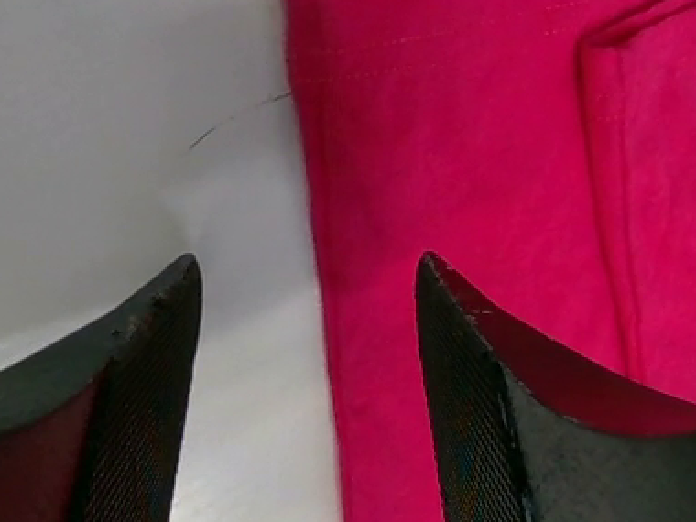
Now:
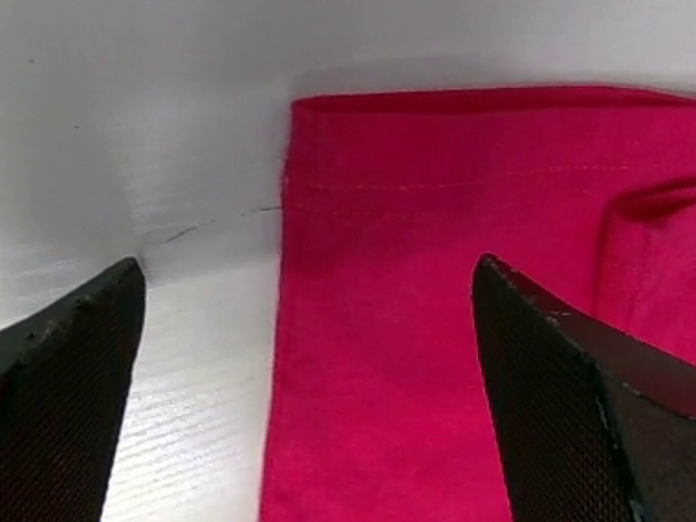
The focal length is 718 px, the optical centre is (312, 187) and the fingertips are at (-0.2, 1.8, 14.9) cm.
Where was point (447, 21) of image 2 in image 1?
out of view
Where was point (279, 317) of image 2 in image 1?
[313, 208]
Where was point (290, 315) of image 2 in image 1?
[324, 204]
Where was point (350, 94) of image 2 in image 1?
out of view
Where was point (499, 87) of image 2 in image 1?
out of view
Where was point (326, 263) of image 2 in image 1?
[347, 139]
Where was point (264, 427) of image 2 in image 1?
[324, 336]
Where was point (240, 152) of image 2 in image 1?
[243, 40]
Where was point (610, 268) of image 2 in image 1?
[594, 102]
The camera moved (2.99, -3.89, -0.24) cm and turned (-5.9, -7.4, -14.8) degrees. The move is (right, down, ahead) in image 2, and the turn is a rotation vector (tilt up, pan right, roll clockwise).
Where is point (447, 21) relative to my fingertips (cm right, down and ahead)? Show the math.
Same point in image 1: out of view, so can't triangulate
Estimated depth ≈ 14.9 cm
Right of the camera = (x − centre x) × depth / focal length = (447 − 312) × 14.9 / 718 = 2.8 cm
Down from the camera = (y − centre y) × depth / focal length = (21 − 187) × 14.9 / 718 = -3.4 cm
From the fingertips = (right, down, depth) − fingertips = (2.8, -3.4, 14.9) − (-0.2, 1.8, 14.9) = (3.0, -5.2, 0.0) cm
If I closed now, would that point be between the fingertips? no
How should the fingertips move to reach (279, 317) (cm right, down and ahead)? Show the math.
Same point in image 1: (313, 208)
Lens distortion: small
Corrected for the turn = (313, 208) rotated by (5.9, 7.4, 14.8) degrees = (410, 146)
Parallax in y = 146 − 317 = -171 px
Pixels from centre = 146 − 187 = -41 px
Depth = (focal length × move down − pixels from centre × move ahead) / parallax = (718 × (-3.89) − (-41) × (-0.24)) / (-171) = (-2793.02 − 9.84) / (-171) = -2802.86 / (-171) = 16.4 cm
Right of the camera = (x − centre x) × depth / focal length = (279 − 312) × 16.4 / 718 = -0.8 cm
Down from the camera = (y − centre y) × depth / focal length = (317 − 187) × 16.4 / 718 = 3.0 cm
From the fingertips = (right, down, depth) − fingertips = (-0.8, 3.0, 16.4) − (-0.2, 1.8, 14.9) = (-0.6, 1.2, 1.5) cm
If I closed now, would that point be between the fingertips? no
